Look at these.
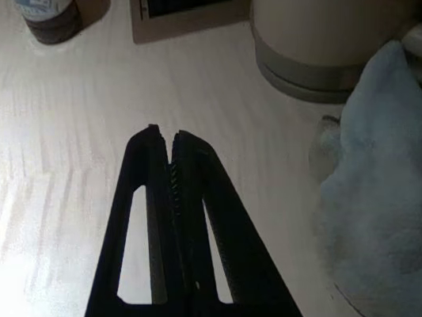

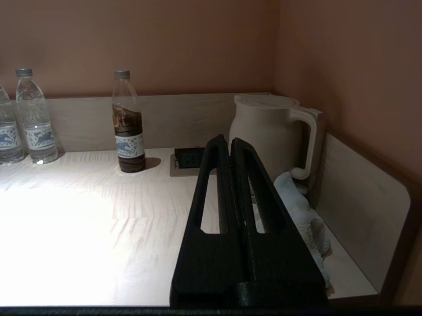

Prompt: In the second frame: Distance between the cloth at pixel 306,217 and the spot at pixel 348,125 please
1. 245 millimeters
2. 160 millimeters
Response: 2. 160 millimeters

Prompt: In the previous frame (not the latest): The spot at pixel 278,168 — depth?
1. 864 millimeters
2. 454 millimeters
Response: 2. 454 millimeters

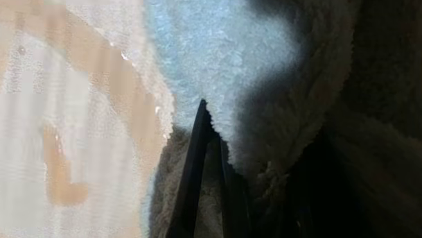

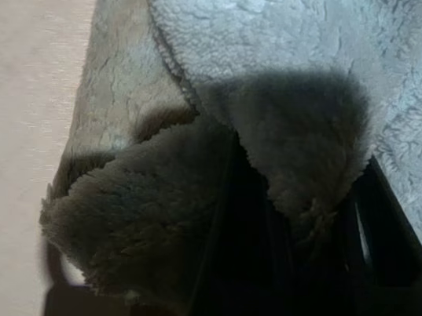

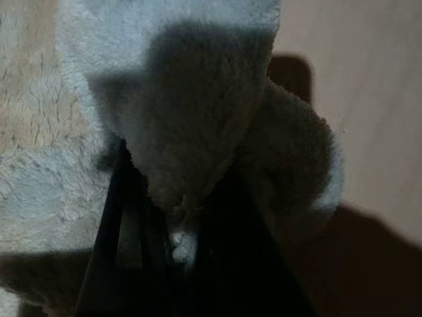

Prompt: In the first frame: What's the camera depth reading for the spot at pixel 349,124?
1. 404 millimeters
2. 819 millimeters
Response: 1. 404 millimeters

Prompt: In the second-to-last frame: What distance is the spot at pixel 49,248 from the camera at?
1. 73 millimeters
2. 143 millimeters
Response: 2. 143 millimeters

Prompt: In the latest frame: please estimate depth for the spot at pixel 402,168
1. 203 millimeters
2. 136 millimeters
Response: 1. 203 millimeters

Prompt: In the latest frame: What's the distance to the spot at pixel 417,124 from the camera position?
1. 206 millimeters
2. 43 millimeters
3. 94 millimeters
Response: 1. 206 millimeters

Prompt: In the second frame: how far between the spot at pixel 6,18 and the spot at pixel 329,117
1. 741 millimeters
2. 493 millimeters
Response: 1. 741 millimeters

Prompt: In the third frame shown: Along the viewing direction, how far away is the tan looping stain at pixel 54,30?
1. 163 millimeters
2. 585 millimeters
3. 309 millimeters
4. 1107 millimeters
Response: 1. 163 millimeters

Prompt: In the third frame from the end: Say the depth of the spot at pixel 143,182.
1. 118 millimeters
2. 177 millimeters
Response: 2. 177 millimeters

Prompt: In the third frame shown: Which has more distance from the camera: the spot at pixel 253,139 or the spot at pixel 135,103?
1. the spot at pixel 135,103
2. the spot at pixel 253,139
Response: 1. the spot at pixel 135,103

